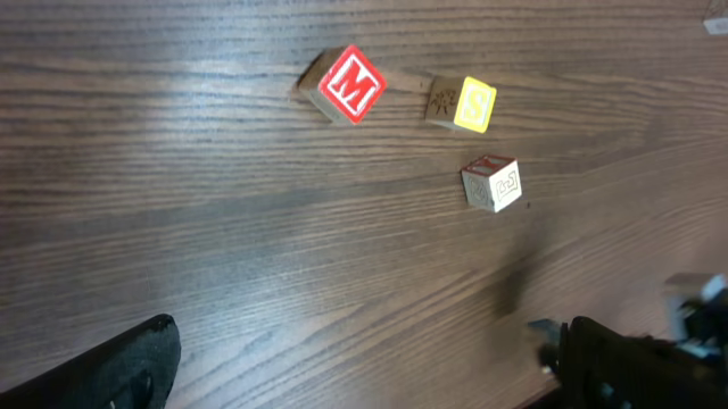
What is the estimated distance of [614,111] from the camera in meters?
0.36

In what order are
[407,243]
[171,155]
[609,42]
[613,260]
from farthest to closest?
[613,260]
[609,42]
[407,243]
[171,155]

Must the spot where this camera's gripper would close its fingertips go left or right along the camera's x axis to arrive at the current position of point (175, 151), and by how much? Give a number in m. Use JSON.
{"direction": "left", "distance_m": 0.096}

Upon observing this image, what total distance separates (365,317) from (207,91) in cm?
18.7

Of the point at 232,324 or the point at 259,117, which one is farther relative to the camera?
the point at 232,324

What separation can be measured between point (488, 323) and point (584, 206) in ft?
0.52

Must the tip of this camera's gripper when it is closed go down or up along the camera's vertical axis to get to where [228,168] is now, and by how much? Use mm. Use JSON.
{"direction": "up", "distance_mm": 54}

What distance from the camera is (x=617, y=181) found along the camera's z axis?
401 mm

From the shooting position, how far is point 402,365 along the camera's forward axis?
1.021 ft

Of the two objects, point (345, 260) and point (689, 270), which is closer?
point (345, 260)

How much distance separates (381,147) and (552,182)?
0.19 meters

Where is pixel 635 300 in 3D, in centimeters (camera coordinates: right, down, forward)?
(36.9, 13.0, 50.1)

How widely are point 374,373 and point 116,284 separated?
0.20m

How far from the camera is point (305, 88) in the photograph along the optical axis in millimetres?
200

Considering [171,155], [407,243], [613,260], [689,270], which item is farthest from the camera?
[689,270]

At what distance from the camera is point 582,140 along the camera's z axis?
1.150 ft

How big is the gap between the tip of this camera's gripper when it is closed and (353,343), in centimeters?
19.7

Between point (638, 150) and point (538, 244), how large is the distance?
0.17 m

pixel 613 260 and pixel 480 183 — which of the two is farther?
pixel 613 260

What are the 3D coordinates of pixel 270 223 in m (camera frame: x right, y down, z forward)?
(-0.057, 0.011, 0.223)

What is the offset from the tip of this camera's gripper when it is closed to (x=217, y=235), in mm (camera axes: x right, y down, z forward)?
(-83, -17, 114)

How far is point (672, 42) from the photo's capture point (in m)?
0.38

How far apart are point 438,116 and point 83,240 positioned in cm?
21.1

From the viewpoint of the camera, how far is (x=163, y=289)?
0.20m

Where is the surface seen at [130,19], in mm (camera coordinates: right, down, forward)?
(-106, -84, 165)

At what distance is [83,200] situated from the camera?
0.17 m

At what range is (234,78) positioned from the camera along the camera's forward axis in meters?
0.19
